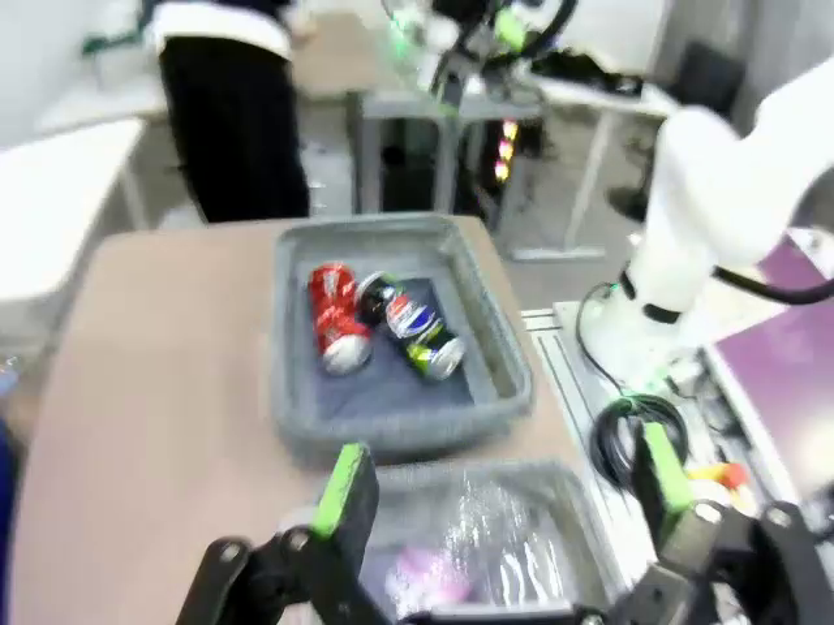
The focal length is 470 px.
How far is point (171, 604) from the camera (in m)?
0.31
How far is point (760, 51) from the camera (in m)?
1.99
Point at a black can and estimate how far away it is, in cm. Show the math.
Pixel: (433, 348)
Edge pixels: (361, 282), (456, 367)
Span in the image = sqrt((456 - 361)**2 + (367 - 282)**2) = 127 px
Physical span ~ 13.9 cm
Distance = focal length * physical span / span in the image = 470 * 13.9 / 127 = 51.4 cm
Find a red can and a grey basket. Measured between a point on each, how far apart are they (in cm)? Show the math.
Red can: at (343, 337), depth ~ 46.3 cm
Grey basket: at (426, 419), depth ~ 37.8 cm
Offset in the image plane ~ 10.3 cm
Depth offset = 46.3 - 37.8 = 8.5 cm
Distance = sqrt(offset in the image plane**2 + depth offset**2) = sqrt(10.3**2 + 8.5**2) = 13.4 cm
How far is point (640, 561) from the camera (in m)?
0.51
